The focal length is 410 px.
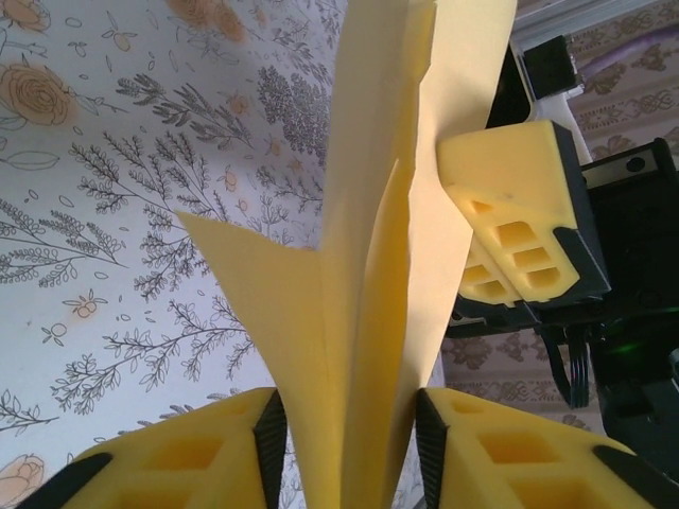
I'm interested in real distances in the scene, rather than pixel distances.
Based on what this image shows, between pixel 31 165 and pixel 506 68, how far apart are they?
21.4 centimetres

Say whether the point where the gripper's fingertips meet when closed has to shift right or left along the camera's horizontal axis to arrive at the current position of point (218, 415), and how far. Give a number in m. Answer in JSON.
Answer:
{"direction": "left", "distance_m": 0.025}

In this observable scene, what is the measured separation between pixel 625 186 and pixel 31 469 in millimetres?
257

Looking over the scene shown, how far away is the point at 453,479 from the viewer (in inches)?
2.71

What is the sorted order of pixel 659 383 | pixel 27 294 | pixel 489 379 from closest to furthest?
pixel 27 294, pixel 659 383, pixel 489 379

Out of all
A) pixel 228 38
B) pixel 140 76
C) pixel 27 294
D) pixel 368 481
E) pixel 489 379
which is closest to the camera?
pixel 368 481

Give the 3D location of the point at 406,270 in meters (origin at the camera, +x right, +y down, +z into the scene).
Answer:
(0.014, 0.003, 0.090)

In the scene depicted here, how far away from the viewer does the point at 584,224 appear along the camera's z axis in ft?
0.39

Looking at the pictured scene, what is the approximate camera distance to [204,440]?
0.229ft

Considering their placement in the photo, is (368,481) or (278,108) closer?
(368,481)

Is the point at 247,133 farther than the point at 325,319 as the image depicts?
Yes

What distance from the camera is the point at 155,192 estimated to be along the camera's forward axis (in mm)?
231

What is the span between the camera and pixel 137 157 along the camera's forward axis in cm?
22.4

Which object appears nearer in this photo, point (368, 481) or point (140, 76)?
point (368, 481)

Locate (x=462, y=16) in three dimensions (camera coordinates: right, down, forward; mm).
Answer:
(35, -71, 122)

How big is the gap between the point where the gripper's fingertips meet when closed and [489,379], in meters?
0.66

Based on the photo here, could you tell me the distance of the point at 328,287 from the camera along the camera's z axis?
0.09m

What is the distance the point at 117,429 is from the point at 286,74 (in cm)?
31.3

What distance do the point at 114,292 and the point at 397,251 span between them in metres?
0.17

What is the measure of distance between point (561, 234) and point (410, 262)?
2.02 inches

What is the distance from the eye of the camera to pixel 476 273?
139 millimetres

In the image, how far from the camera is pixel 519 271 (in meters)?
0.13

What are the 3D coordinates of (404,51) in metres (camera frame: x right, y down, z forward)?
(0.015, -0.051, 0.102)

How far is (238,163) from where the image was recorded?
29.7 centimetres

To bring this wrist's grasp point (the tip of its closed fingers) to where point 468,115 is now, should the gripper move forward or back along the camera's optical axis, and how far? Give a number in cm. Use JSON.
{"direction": "forward", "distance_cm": 3.4}

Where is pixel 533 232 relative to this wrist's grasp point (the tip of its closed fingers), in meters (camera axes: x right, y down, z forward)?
(0.053, -0.041, 0.024)

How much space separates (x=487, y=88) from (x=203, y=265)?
18.7 centimetres
